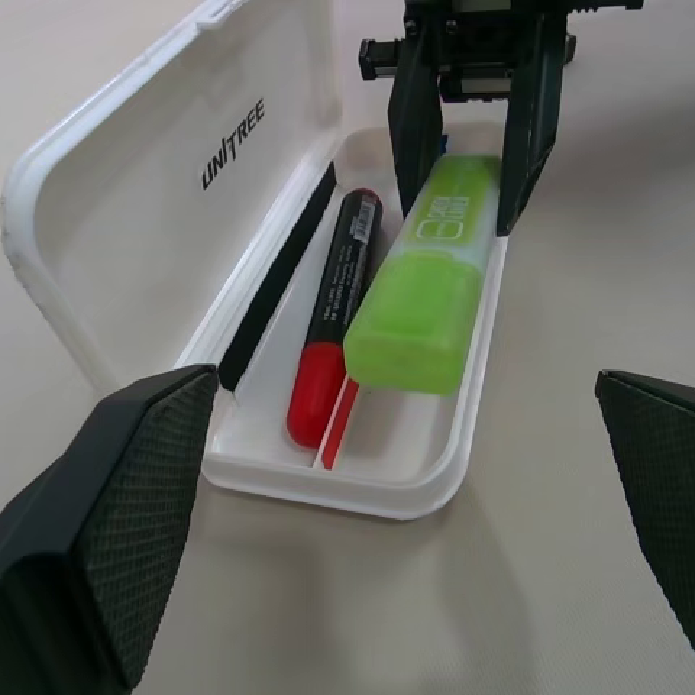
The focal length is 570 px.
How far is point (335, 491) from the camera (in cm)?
16.8
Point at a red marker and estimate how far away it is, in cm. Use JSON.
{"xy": [320, 375], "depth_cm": 18.7}
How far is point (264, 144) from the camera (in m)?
0.23
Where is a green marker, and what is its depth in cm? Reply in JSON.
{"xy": [407, 340], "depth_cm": 12.9}
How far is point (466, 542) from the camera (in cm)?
16.2
